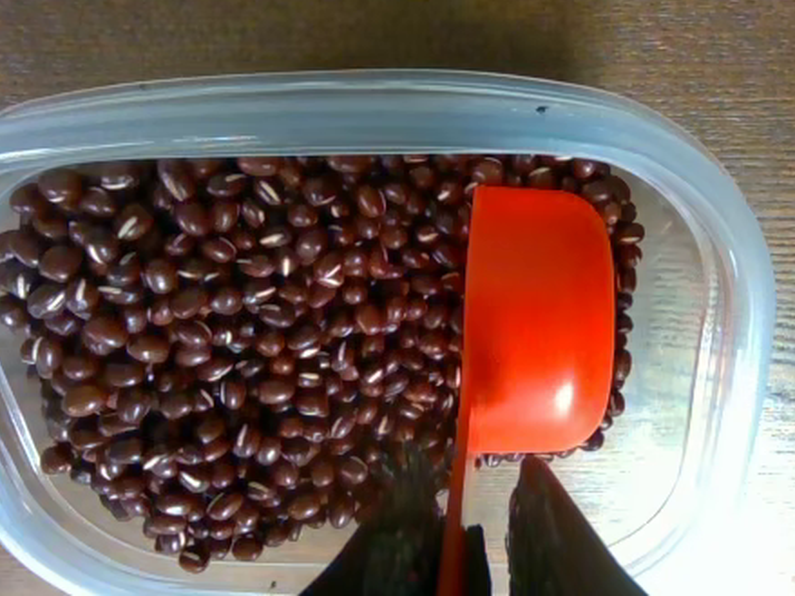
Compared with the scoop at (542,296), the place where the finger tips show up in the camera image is lower.
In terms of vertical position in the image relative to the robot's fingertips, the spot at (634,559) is further down.
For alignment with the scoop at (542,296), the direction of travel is right.
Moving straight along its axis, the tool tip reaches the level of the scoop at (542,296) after 25 millimetres.
